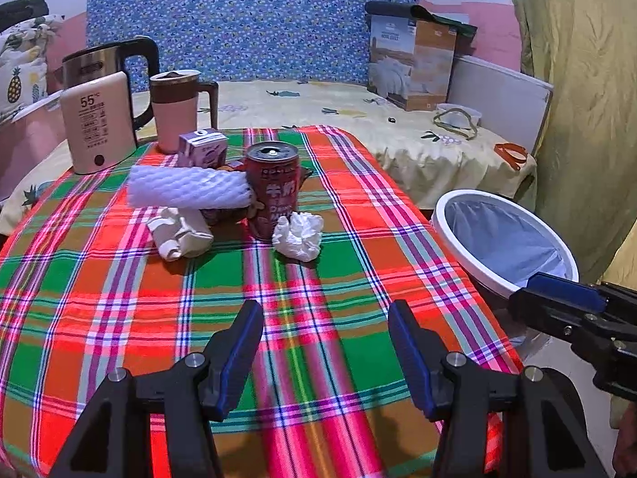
Q1. how wide would u say the tissue near x=296, y=239 is
Options: 21 mm | 80 mm | 41 mm | 156 mm
A1. 41 mm

Q2. Depth check: which is nearer the camera, the tissue near x=296, y=239 or the cream kettle?
Options: the tissue | the cream kettle
A2. the tissue

